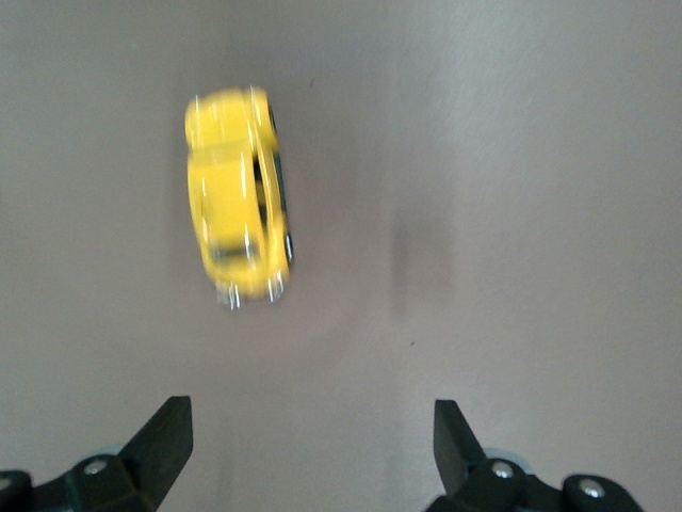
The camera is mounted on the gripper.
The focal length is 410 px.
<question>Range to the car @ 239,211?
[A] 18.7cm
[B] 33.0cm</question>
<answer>[A] 18.7cm</answer>
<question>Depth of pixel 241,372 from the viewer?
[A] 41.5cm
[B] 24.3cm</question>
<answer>[B] 24.3cm</answer>
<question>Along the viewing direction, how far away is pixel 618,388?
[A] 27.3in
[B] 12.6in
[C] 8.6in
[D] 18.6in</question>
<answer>[C] 8.6in</answer>
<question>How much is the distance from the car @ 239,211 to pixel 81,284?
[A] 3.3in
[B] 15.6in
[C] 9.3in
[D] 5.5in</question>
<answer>[D] 5.5in</answer>
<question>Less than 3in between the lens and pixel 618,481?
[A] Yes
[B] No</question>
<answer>[B] No</answer>
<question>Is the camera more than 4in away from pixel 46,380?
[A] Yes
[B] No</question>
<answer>[A] Yes</answer>
